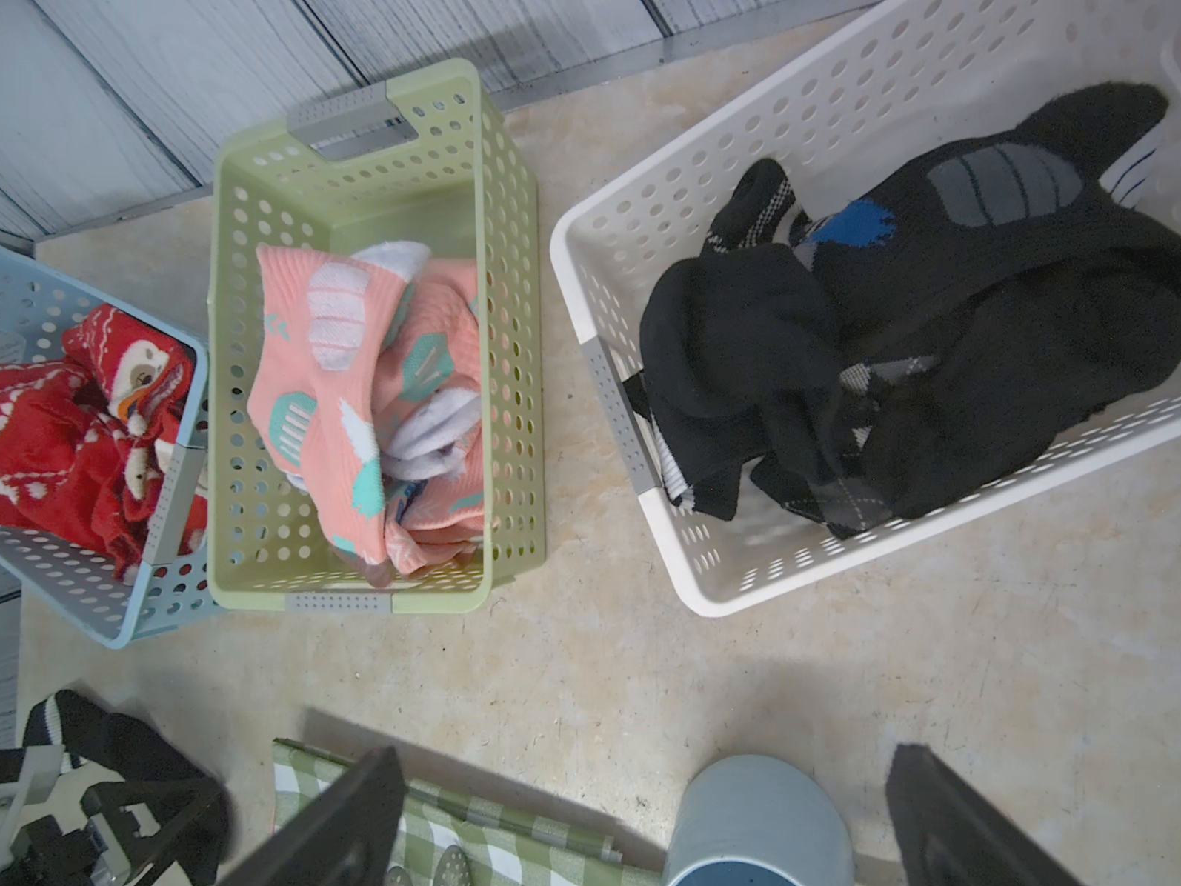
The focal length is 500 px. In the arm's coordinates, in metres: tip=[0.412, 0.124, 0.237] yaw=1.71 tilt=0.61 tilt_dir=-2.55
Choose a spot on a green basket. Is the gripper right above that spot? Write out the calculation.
Green basket: pixel (394, 161)
Going straight down, the gripper lands at: (738, 617)
Gap right in the picture: about -0.250 m
Gap up in the picture: about 0.276 m
Picture right, in the arm's axes = (cos(yaw), sin(yaw)) = (cos(1.71), sin(1.71)) = (-0.139, 0.990)
Picture up, in the arm's axes = (-sin(yaw), cos(yaw)) = (-0.990, -0.139)
Move = gap right * picture right + gap up * picture up = -0.250 * (-0.139, 0.990) + 0.276 * (-0.990, -0.139) = (-0.238, -0.286) m
Target = tip + move = (0.412, 0.124) + (-0.238, -0.286) = (0.174, -0.162) m
Length of the move = sqrt((-0.238)^2 + (-0.286)^2) = 0.372 m
Lined up (within 0.02 m)? 0.372 >= 0.02, so no
